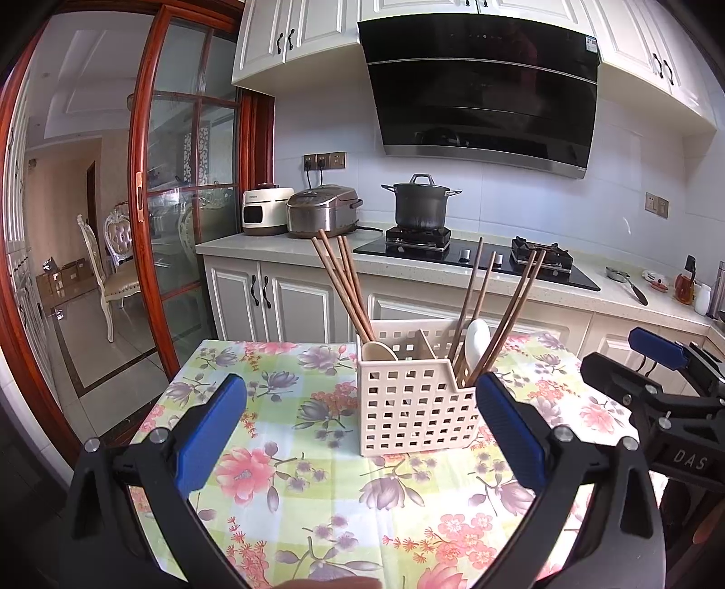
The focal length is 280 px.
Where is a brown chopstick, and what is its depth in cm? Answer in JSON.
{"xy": [356, 320], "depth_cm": 28.2}
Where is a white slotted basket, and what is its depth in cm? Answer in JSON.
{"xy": [413, 407], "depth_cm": 26.6}
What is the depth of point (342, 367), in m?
0.476
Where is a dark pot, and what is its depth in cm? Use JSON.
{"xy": [419, 203], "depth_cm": 90.7}
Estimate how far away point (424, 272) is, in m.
0.742
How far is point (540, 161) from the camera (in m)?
0.873
